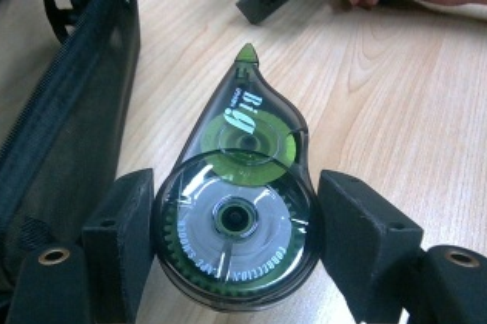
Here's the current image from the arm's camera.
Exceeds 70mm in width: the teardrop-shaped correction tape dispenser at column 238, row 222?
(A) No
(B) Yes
A
